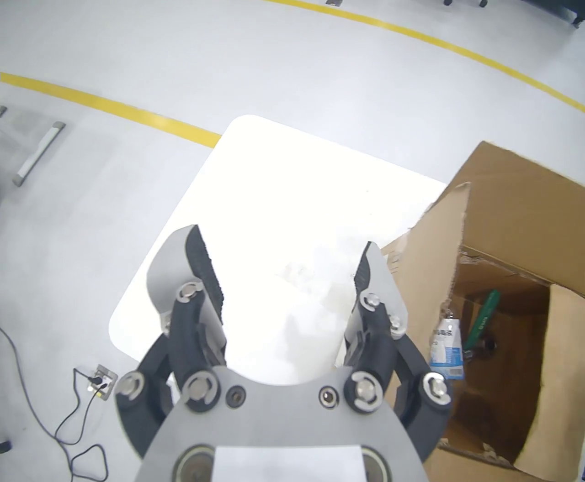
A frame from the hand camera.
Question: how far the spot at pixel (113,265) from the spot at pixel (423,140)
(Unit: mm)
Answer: 1808mm.

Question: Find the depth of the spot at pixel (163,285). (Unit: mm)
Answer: 90mm.

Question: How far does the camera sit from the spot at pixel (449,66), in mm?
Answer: 1391mm.

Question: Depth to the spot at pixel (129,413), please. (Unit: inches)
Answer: 2.6in.

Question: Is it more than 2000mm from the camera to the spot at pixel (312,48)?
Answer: Nope.

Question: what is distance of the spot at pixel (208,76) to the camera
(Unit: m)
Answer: 1.387m.

